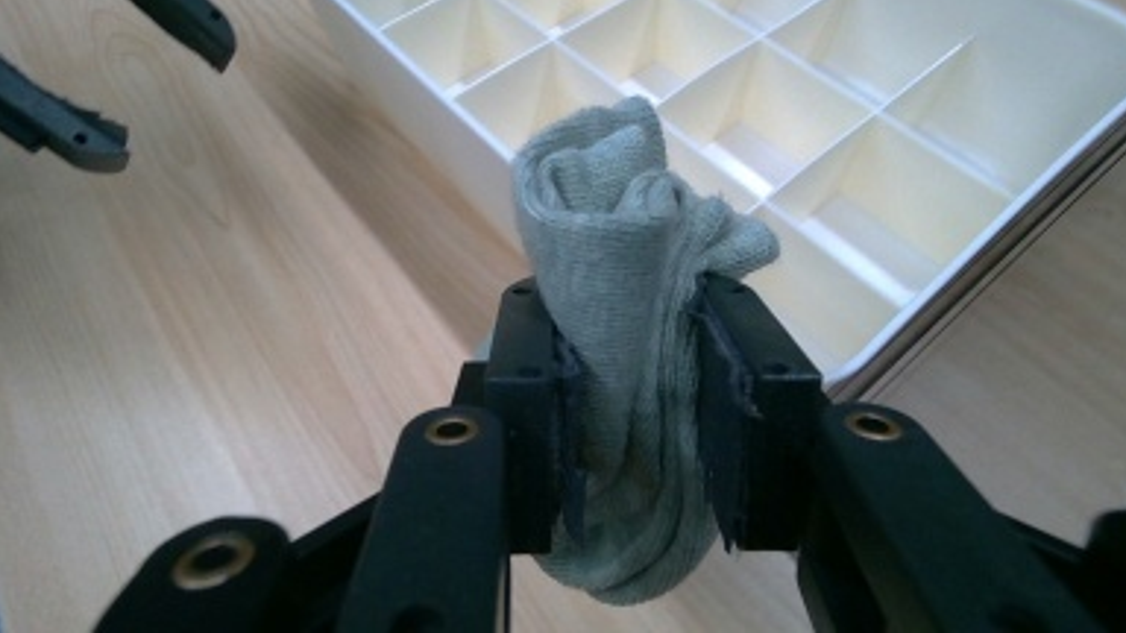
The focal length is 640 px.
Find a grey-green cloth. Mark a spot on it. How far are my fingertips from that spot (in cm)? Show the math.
Where the fingertips would meet: pixel (618, 318), depth ≈ 11.2 cm
Grey-green cloth: pixel (623, 232), depth ≈ 8.3 cm
Ahead = object depth - fingertip depth = 8.3 - 11.2 = -2.9 cm
Right of the fingertips ≈ -0.2 cm
Down from the fingertips ≈ -1.3 cm
Total distance = √(ahead² + right² + down²) = √((-2.9)² + (-0.2)² + (-1.3)²) = 3.2 cm
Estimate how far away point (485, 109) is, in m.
0.27
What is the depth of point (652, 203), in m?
0.09
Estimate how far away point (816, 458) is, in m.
0.07
